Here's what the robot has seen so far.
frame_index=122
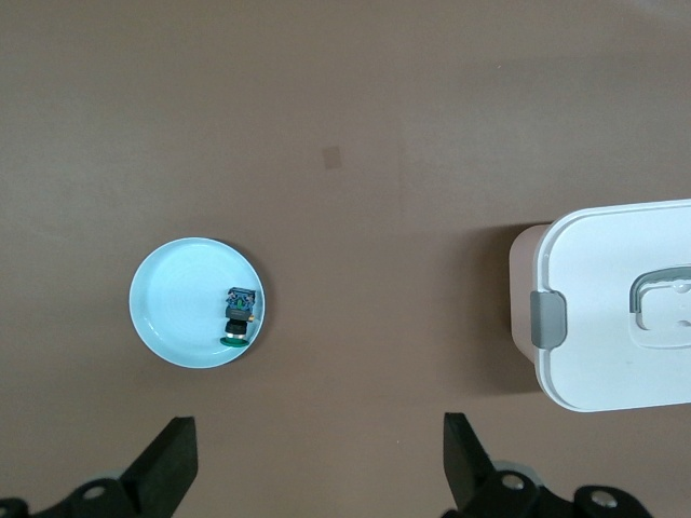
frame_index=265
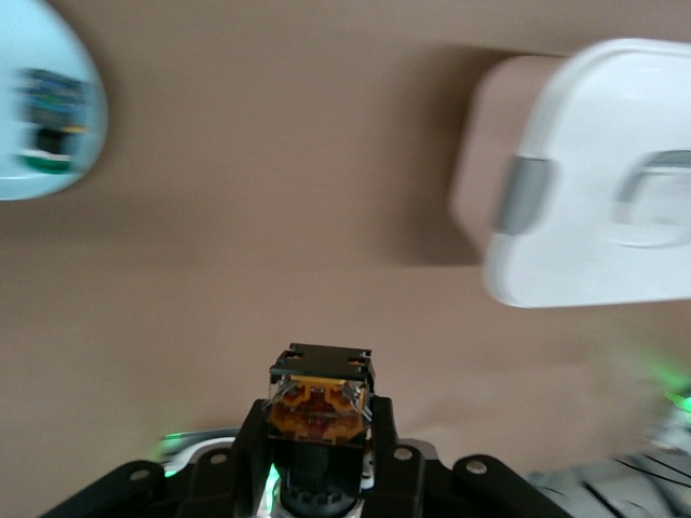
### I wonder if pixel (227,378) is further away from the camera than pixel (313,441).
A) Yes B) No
A)

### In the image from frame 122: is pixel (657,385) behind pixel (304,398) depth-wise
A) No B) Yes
A)

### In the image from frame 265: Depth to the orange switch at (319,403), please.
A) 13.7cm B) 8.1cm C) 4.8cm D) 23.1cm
A)

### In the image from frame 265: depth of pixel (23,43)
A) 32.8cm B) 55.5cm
A)

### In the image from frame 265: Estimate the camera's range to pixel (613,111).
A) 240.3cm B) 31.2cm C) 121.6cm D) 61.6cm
B)

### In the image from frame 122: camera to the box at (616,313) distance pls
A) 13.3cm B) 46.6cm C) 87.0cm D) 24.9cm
B)

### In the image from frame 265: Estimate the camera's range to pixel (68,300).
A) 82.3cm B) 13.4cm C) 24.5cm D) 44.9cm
D)

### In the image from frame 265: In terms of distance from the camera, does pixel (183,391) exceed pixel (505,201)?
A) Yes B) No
A)

